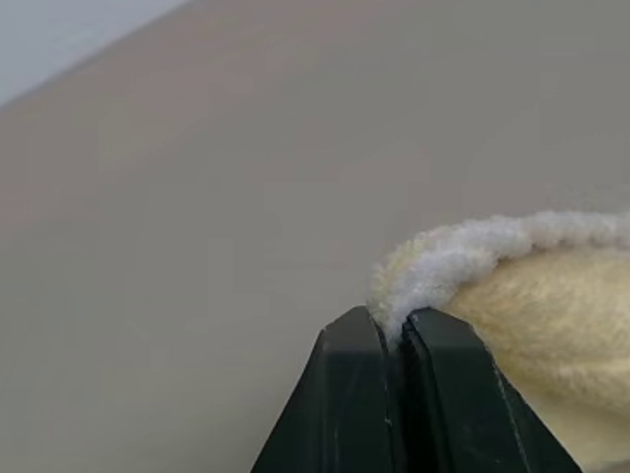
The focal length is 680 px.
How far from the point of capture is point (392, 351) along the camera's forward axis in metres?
0.086

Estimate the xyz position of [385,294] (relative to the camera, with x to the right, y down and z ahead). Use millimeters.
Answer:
(10, 8, 92)

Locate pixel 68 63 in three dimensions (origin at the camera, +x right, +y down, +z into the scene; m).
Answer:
(-0.196, -0.138, 0.550)

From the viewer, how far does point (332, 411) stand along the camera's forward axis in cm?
6.9

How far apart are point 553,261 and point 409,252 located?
2.2 cm

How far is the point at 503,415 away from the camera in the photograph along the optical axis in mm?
69

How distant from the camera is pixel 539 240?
0.321ft

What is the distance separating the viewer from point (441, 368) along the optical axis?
0.075 m

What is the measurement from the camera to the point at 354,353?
0.077 metres

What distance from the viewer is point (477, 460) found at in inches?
2.52

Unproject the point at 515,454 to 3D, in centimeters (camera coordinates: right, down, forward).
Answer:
(2.0, 2.1, 6.5)

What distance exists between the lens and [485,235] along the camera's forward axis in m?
0.094

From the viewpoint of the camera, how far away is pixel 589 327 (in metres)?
0.101
